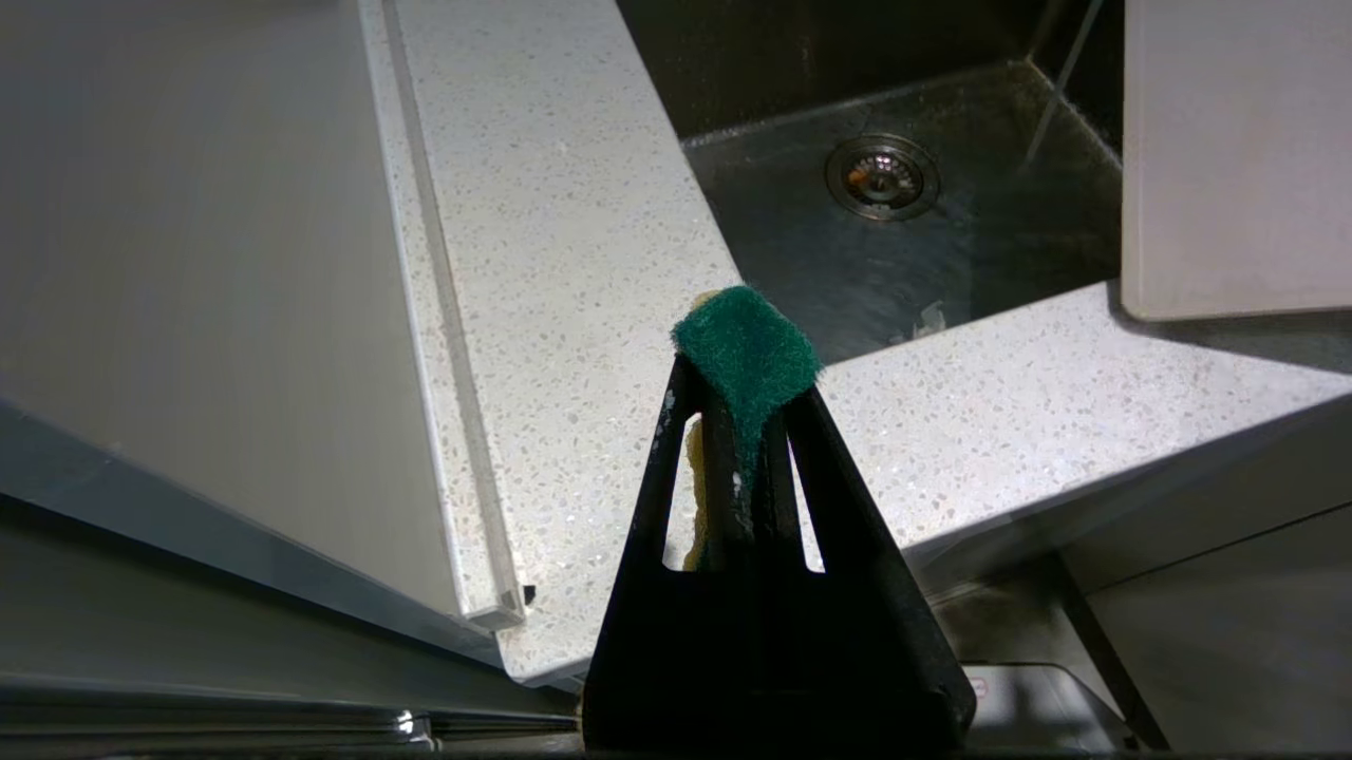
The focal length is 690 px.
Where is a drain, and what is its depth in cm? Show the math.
Location: (880, 167)
Endpoints: (826, 177), (938, 177)
Size in the image = 938 − 826 = 112 px
Physical size ≈ 11.8 cm
Depth = focal length × physical size ÷ size in the image = 690 × 11.8 ÷ 112 = 72.7 cm
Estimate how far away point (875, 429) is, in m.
0.332
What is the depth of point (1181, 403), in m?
0.335
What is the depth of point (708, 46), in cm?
65.3
